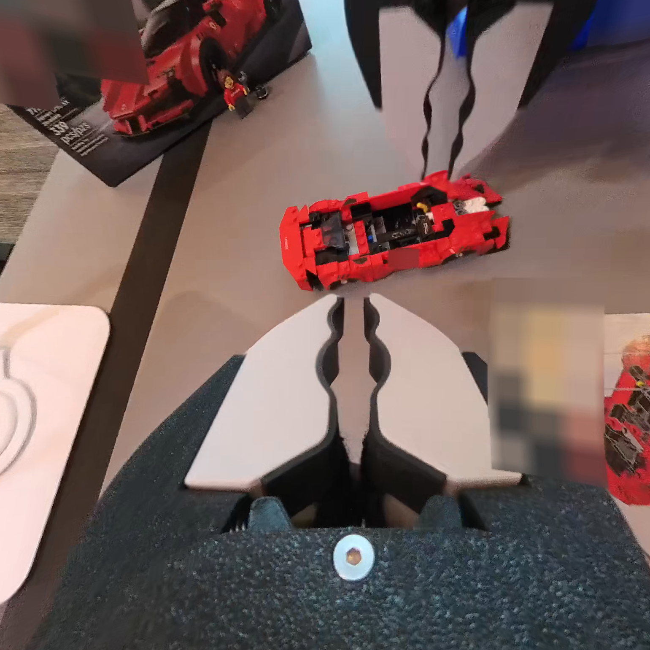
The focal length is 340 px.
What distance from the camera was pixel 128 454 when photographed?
0.277m

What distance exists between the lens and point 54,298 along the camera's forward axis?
35.1 cm

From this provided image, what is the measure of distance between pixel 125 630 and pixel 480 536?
50 millimetres

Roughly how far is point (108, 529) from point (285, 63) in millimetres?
434

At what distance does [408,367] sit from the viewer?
8.9 cm

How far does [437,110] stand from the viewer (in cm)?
30.1

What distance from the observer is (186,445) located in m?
0.074

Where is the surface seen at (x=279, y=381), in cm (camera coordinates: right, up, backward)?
(-1.0, -1.5, -8.8)

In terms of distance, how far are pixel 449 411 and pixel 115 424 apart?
293mm

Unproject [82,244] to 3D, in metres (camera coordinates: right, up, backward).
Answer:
(-0.237, 0.081, -0.365)

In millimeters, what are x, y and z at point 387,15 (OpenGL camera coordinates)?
(27, 125, -135)

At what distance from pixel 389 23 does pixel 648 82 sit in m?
0.277

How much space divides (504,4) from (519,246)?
0.155 meters

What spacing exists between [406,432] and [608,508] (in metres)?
0.037

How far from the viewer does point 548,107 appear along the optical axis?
270 millimetres

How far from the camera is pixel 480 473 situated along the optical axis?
0.063 m

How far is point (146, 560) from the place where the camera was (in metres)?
0.057

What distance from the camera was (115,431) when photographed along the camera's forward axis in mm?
287
